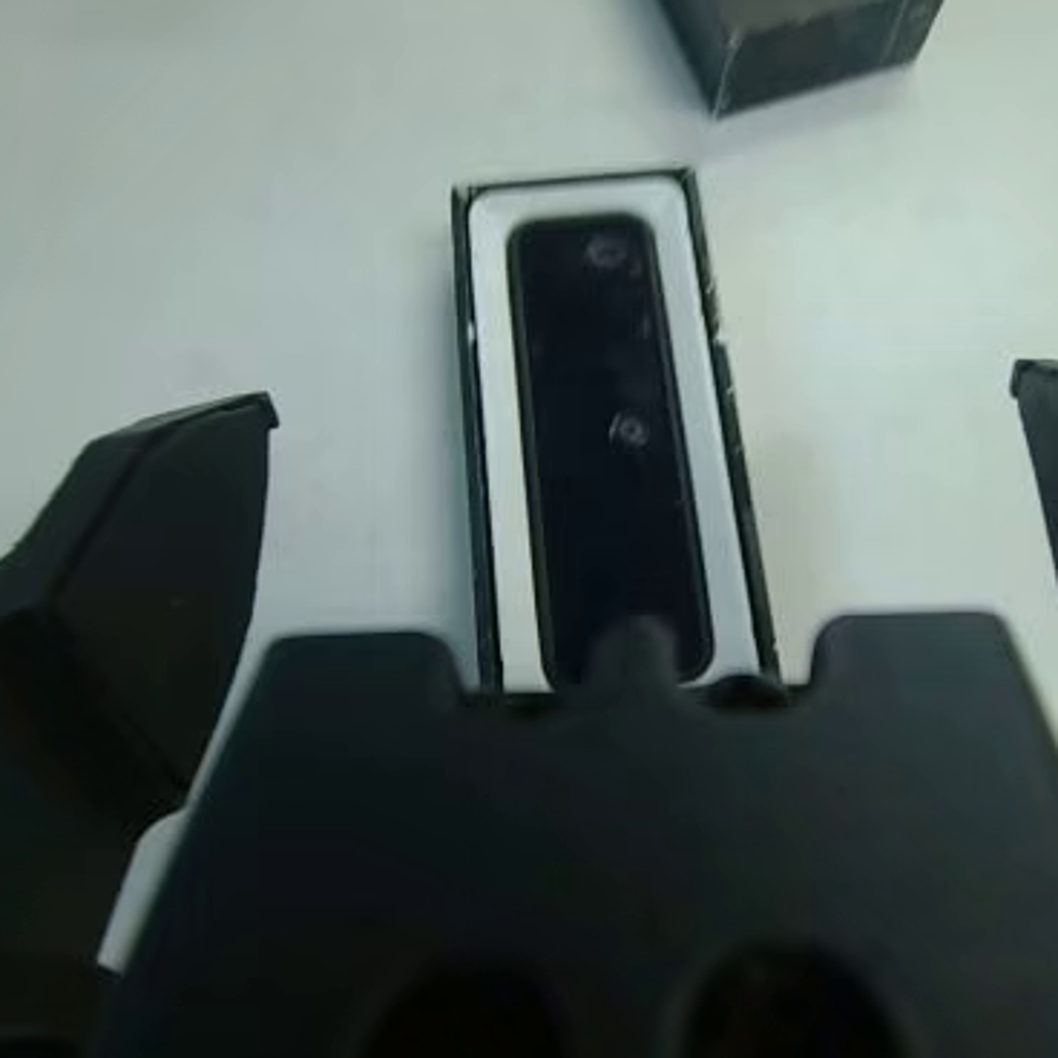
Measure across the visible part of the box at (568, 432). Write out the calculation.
True span ≈ 4.9 cm
Edge pixels: (467, 440), (737, 421)
Span in pixels = sqrt((737 - 467)^2 + (440 - 421)^2) = 271 px
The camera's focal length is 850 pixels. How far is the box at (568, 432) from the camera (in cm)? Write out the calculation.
Distance = focal length * true span / span in pixels = 850 * 4.9 / 271 = 15.4 cm
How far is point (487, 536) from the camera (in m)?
0.15
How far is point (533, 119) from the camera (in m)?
0.20
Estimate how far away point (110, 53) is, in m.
0.20
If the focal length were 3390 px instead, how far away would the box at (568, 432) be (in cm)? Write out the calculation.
Distance = focal length * true span / span in pixels = 3390 * 4.9 / 271 = 61.3 cm
